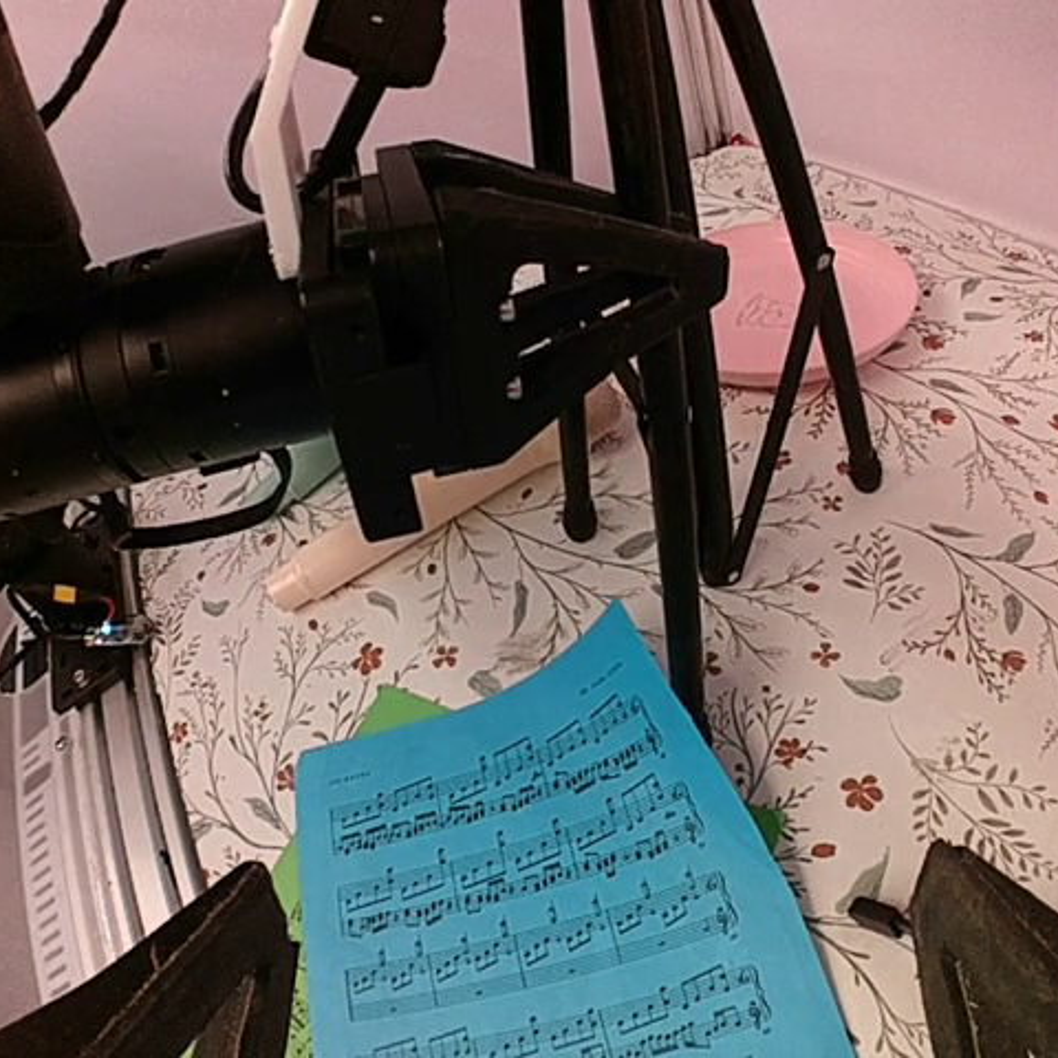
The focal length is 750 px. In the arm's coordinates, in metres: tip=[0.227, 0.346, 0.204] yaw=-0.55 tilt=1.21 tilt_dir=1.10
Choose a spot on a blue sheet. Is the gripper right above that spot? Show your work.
Blue sheet: at (538, 871)
Where the gripper would land: (724, 1025)
Error right in the picture ≈ -0.071 m
Error up in the picture ≈ 0.070 m
Picture right, in the arm's axes = (cos(yaw), sin(yaw)) = (cos(-0.55), sin(-0.55)) = (0.853, -0.523)
Picture up, in the arm's axes = (-sin(yaw), cos(yaw)) = (0.523, 0.853)
Move = error right × picture right + error up × picture up = -0.071 × (0.853, -0.523) + 0.070 × (0.523, 0.853) = (-0.024, 0.097) m
New position = tip + move = (0.227, 0.346) + (-0.024, 0.097) = (0.203, 0.443) m
Length of the move = √((-0.024)² + 0.097²) = 0.100 m
Lined up (within 0.02 m)? 0.100 ≥ 0.02, so no
